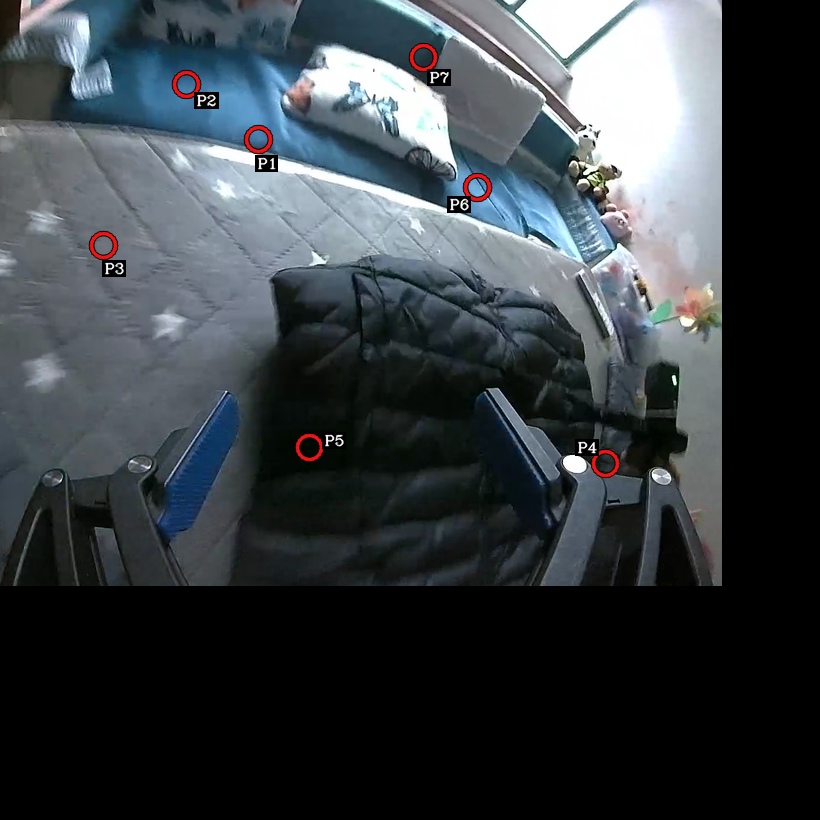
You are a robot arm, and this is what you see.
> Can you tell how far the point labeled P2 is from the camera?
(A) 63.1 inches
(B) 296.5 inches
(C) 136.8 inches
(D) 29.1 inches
(D) 29.1 inches
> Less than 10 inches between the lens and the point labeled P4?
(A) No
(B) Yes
(A) No
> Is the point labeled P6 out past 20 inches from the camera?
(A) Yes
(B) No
(A) Yes
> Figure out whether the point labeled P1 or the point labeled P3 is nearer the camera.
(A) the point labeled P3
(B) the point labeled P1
(A) the point labeled P3
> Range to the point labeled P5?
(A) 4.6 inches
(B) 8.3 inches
(B) 8.3 inches
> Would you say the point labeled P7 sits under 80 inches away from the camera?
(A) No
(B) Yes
(B) Yes
